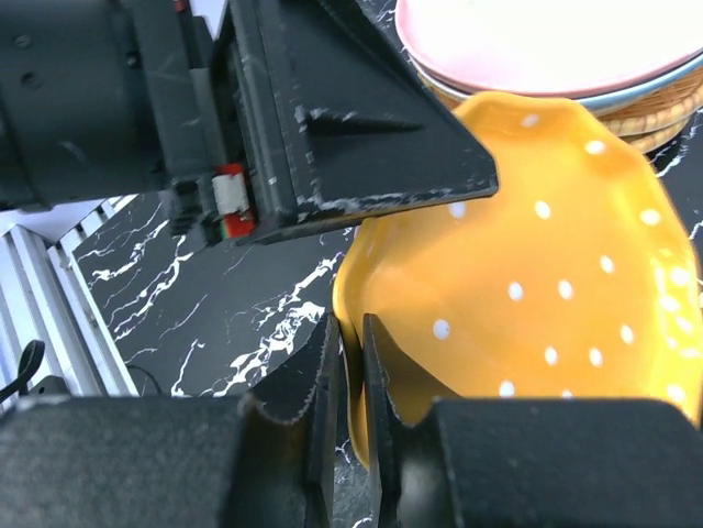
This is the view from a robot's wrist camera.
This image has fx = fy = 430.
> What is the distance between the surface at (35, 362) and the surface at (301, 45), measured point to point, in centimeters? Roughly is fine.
39 centimeters
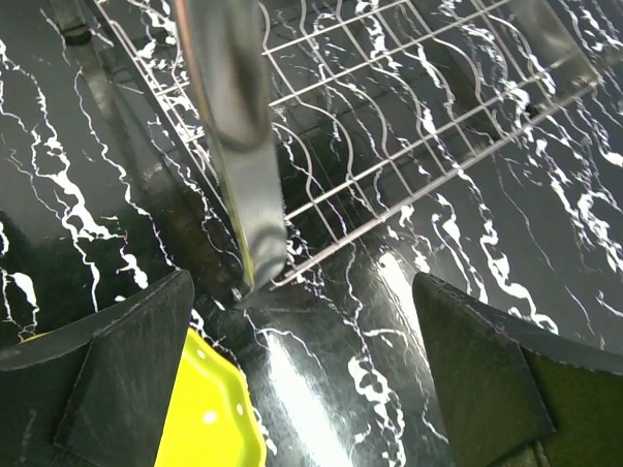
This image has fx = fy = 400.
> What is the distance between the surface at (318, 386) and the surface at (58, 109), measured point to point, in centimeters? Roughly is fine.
30 centimeters
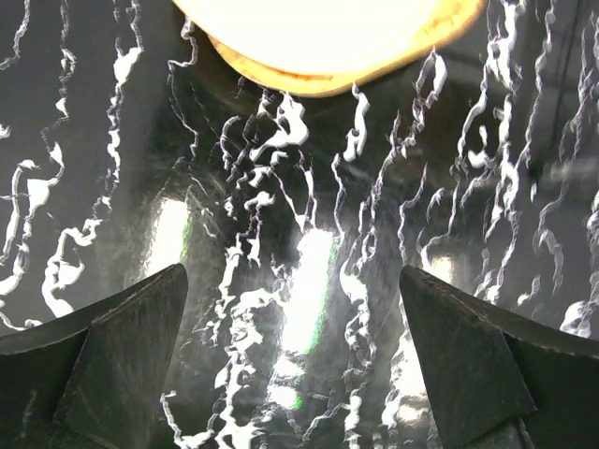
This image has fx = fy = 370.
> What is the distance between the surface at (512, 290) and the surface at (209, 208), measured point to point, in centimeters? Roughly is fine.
27 centimeters
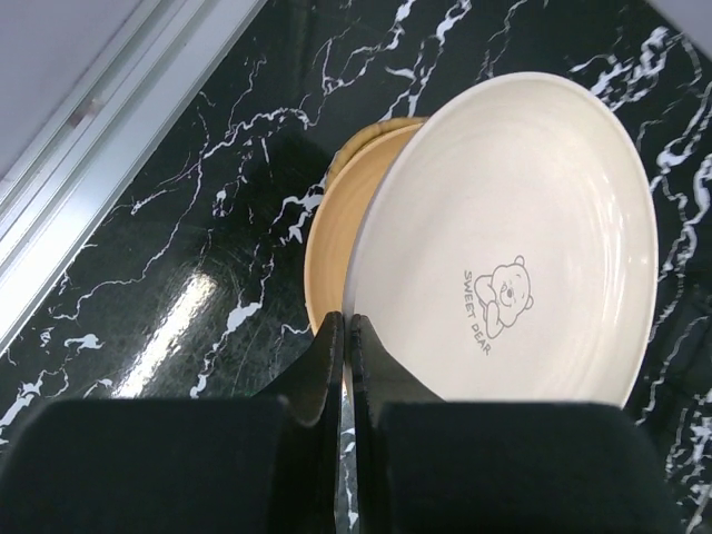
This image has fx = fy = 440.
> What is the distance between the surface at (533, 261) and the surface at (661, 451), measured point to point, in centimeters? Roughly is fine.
28 centimeters
